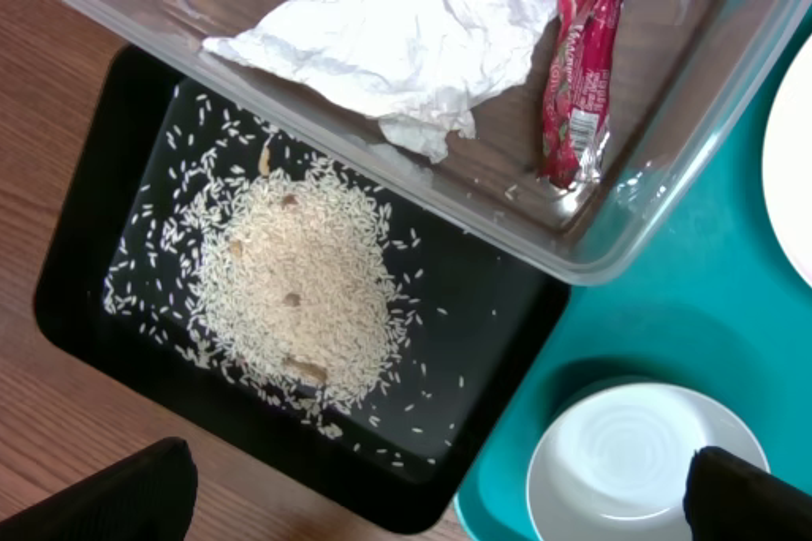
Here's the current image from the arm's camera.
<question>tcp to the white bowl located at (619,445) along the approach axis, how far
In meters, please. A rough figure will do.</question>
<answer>0.16 meters more.</answer>
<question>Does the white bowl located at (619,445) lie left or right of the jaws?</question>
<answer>My answer: right.</answer>
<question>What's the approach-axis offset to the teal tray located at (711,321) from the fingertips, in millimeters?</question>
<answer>Roughly 181 millimeters ahead of the tips.</answer>
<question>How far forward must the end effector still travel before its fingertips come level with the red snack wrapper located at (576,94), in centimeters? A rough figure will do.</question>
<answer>18 centimeters more.</answer>
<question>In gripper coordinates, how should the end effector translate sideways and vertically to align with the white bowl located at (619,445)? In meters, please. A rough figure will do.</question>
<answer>The sideways and vertical offset from the gripper's axis to the white bowl located at (619,445) is 0.10 meters to the right and 0.15 meters down.</answer>
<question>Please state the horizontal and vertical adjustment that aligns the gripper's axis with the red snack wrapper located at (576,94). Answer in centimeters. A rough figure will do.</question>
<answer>Move 6 centimeters to the right and 5 centimeters up.</answer>
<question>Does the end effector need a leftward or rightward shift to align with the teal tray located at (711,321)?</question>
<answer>Confirmed: right.</answer>
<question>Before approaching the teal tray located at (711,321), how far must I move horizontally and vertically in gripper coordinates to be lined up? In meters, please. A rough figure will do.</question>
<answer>The in-plane displacement from the gripper axis to the teal tray located at (711,321) amounts to 0.15 meters to the right and 0.08 meters down.</answer>
